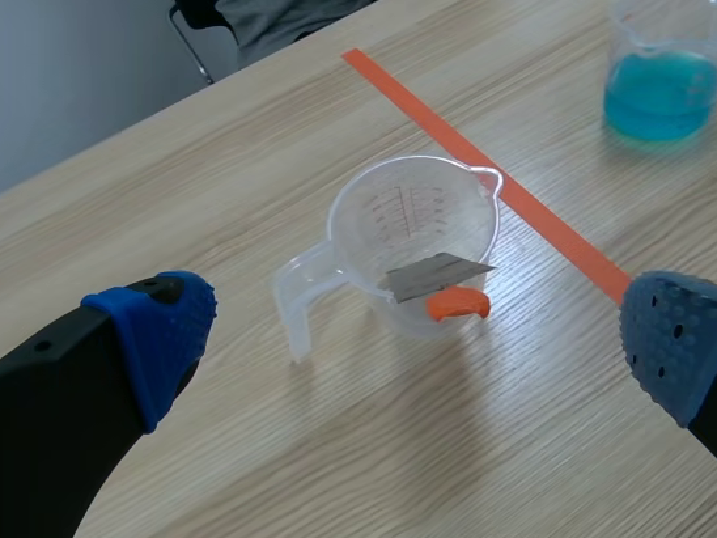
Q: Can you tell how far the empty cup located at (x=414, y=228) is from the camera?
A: About 34.2 centimeters
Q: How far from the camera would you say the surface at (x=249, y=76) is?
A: About 54.4 centimeters
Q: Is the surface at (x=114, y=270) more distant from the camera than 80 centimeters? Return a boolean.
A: False
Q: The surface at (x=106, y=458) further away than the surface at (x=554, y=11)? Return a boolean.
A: False
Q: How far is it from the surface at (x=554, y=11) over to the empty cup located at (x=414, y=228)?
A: About 32.1 centimeters
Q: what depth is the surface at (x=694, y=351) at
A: About 8.5 centimeters
